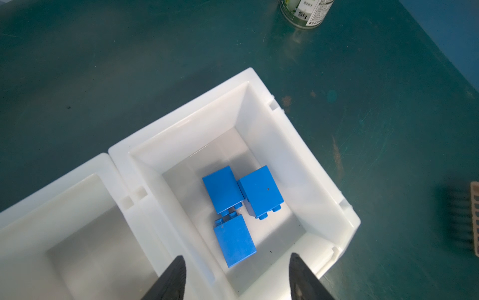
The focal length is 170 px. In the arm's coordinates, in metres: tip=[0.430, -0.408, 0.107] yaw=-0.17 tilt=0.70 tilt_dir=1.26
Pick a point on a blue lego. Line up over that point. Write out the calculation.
Blue lego: pixel (263, 198)
Going straight down, the gripper lands at: (225, 237)
Gap right in the picture ≈ 0.034 m
Gap up in the picture ≈ 0.034 m
Picture right, in the arm's axes = (cos(yaw), sin(yaw)) = (cos(-0.17), sin(-0.17)) = (0.986, -0.169)
Picture up, in the arm's axes = (-sin(yaw), cos(yaw)) = (0.169, 0.986)
Move = gap right × picture right + gap up × picture up = 0.034 × (0.986, -0.169) + 0.034 × (0.169, 0.986) = (0.039, 0.028) m
Goal = tip + move = (0.430, -0.408) + (0.039, 0.028) = (0.469, -0.380) m
Distance to move = √(0.039² + 0.028²) = 0.048 m
Lined up before moving (within 0.02 m)? 0.048 ≥ 0.02, so no
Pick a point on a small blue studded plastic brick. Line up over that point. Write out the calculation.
Small blue studded plastic brick: pixel (225, 194)
Going straight down, the gripper lands at: (225, 237)
Gap right in the picture ≈ -0.002 m
Gap up in the picture ≈ 0.038 m
Picture right, in the arm's axes = (cos(yaw), sin(yaw)) = (cos(-0.17), sin(-0.17)) = (0.986, -0.169)
Picture up, in the arm's axes = (-sin(yaw), cos(yaw)) = (0.169, 0.986)
Move = gap right × picture right + gap up × picture up = -0.002 × (0.986, -0.169) + 0.038 × (0.169, 0.986) = (0.004, 0.038) m
Goal = tip + move = (0.430, -0.408) + (0.004, 0.038) = (0.434, -0.370) m
Distance to move = √(0.004² + 0.038²) = 0.038 m
Lined up before moving (within 0.02 m)? 0.038 ≥ 0.02, so no
